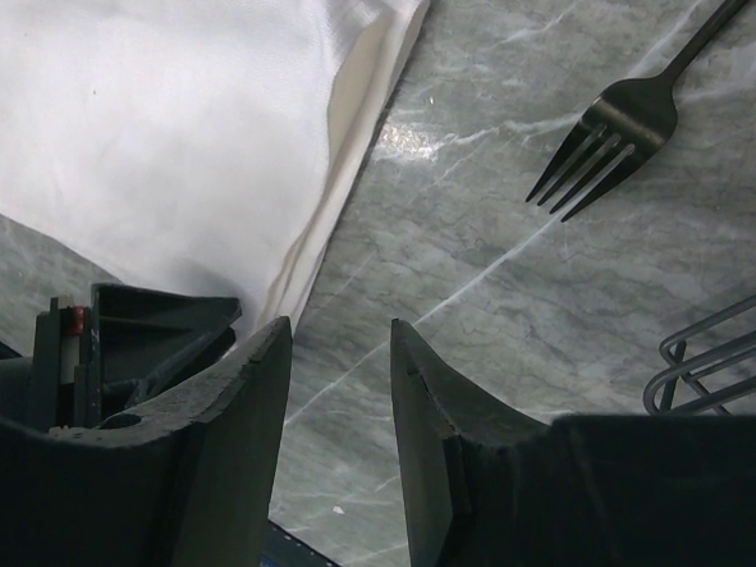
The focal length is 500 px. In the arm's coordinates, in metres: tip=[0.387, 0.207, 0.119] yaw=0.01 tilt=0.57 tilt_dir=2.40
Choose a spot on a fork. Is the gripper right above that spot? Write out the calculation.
Fork: at (609, 126)
Where the gripper would land: (443, 213)
Error right in the image ≈ 0.060 m
Error up in the image ≈ 0.048 m
Image right, in the arm's axes = (cos(yaw), sin(yaw)) = (cos(0.01), sin(0.01)) = (1.000, 0.010)
Image up, in the arm's axes = (-sin(yaw), cos(yaw)) = (-0.010, 1.000)
Move = error right × image right + error up × image up = 0.060 × (1.000, 0.010) + 0.048 × (-0.010, 1.000) = (0.060, 0.049) m
New position = tip + move = (0.387, 0.207) + (0.060, 0.049) = (0.447, 0.256) m
Length of the move = √(0.060² + 0.049²) = 0.077 m
Lined up (within 0.02 m)? 0.077 ≥ 0.02, so no
